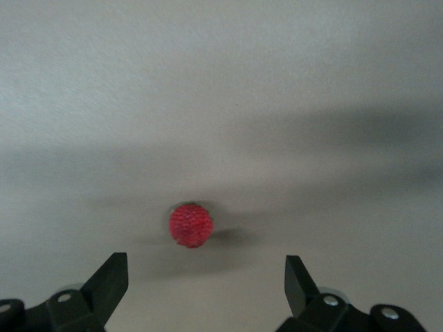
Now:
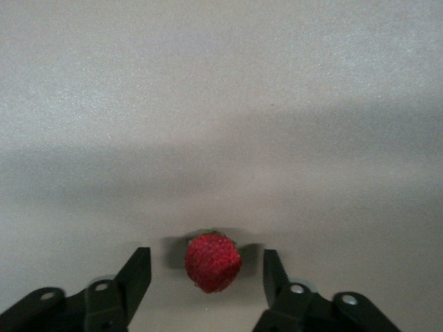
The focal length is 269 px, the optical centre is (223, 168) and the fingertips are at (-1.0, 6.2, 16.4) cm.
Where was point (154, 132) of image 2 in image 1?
[144, 125]
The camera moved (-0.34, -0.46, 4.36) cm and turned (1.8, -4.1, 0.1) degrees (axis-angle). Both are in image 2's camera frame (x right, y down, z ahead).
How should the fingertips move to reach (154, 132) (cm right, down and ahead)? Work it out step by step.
Match in image 1: (144, 125)
Lens distortion: small
With the camera's turn undone = (144, 125) rotated by (-1.8, 4.1, -0.1) degrees = (165, 134)
Shift in x = 165 - 154 = 11 px
Pixels from centre = 165 - 223 = -58 px
Depth = (focal length * move right - pixels from centre * move ahead) / shift = (269 * (-0.34) - (-58) * 4.36) / 11 = (-91.46 - (-252.88)) / 11 = 161.42 / 11 = 14.7 cm
Right of the camera = (x - centre x) * depth / focal length = (154 - 223) * 14.7 / 269 = -3.8 cm
Down from the camera = (y - centre y) * depth / focal length = (132 - 168) * 14.7 / 269 = -2.0 cm
From the fingertips = (right, down, depth) - fingertips = (-3.8, -2.0, 14.7) - (-1.0, 6.2, 16.4) = (-2.8, -8.2, -1.7) cm
Between the fingers? no
